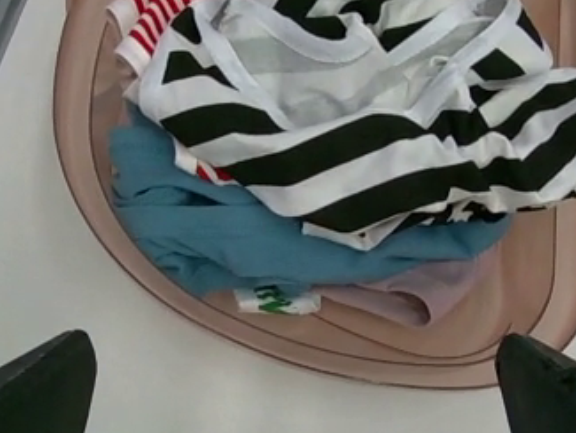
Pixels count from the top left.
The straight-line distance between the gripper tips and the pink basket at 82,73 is 322mm.
